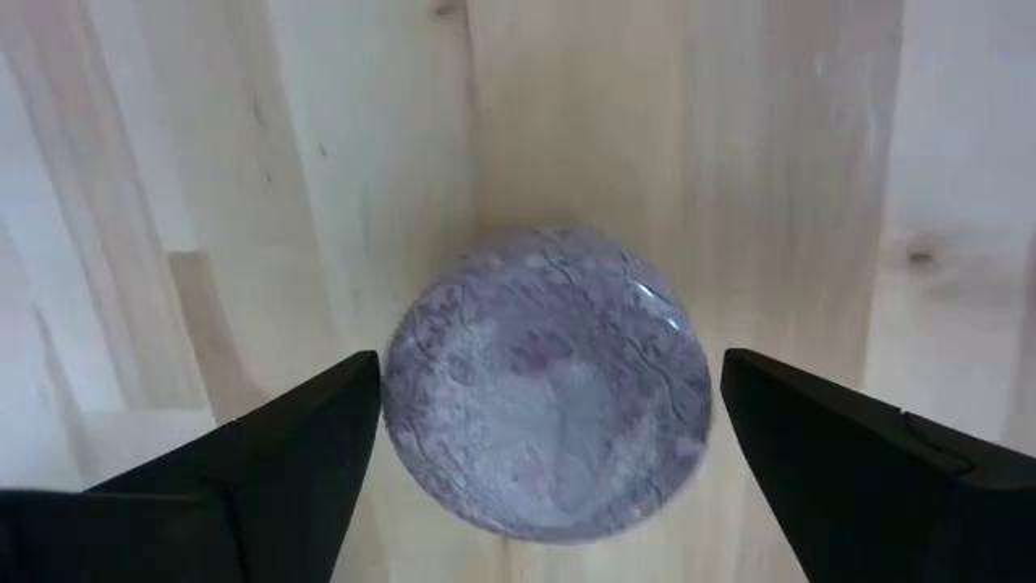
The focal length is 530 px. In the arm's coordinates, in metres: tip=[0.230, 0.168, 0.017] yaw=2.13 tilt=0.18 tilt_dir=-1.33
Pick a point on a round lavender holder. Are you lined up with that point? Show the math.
Round lavender holder: pixel (551, 394)
Spot straight below the gripper: (568, 381)
Error right in the image: about -0.002 m
Error up in the image: about 0.004 m
Image right, in the arm's axes = (cos(yaw), sin(yaw)) = (cos(2.13), sin(2.13)) = (-0.531, 0.848)
Image up, in the arm's axes = (-sin(yaw), cos(yaw)) = (-0.848, -0.531)
Move = error right * image right + error up * image up = -0.002 * (-0.531, 0.848) + 0.004 * (-0.848, -0.531) = (-0.002, -0.004) m
New position = tip + move = (0.230, 0.168) + (-0.002, -0.004) = (0.228, 0.164) m
Length of the move = sqrt((-0.002)^2 + (-0.004)^2) = 0.004 m
Lined up (within 0.02 m)? 0.004 < 0.02, so yes
